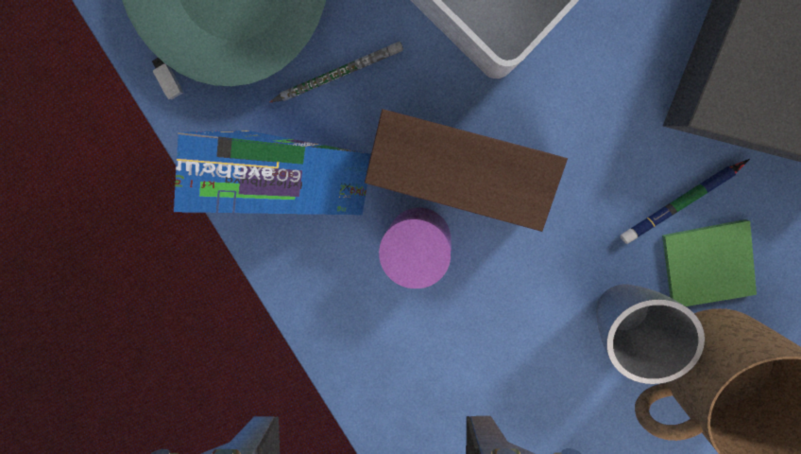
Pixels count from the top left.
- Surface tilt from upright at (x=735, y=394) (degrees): 90
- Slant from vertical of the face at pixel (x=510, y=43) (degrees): 90
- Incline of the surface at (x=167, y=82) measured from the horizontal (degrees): 0
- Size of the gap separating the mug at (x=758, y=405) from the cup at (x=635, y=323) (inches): 0.3
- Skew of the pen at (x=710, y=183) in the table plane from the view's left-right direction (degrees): 38
